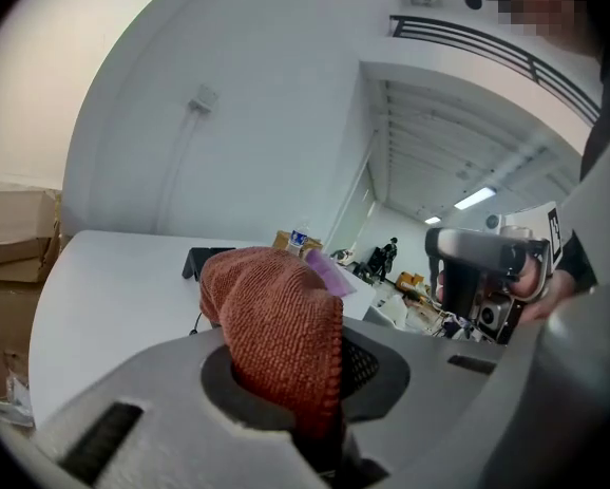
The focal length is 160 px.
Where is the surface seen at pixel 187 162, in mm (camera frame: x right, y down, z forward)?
(-425, -295, 451)

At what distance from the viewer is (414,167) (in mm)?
2356

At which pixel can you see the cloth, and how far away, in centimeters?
[277,319], 7.1 centimeters

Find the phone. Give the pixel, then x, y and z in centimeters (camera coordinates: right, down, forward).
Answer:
(196, 256), at (-21.8, 2.6, 28.4)

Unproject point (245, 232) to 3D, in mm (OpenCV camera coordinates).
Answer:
(-344, -65, 879)

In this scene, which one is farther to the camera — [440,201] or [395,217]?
[395,217]

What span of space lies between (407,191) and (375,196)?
102.7 cm

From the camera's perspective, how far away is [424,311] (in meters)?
3.494

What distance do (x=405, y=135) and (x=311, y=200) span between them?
5.969 ft

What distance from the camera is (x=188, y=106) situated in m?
0.341

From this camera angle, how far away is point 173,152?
39.3cm

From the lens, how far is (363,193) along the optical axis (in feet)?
10.148

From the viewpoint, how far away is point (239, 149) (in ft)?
1.941

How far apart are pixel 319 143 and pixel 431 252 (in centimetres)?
114.7

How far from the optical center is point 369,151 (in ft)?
6.008

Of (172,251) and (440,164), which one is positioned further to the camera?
(440,164)

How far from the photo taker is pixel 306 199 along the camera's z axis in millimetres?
1243

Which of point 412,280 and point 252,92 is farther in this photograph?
point 412,280

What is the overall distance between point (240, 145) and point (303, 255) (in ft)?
1.866
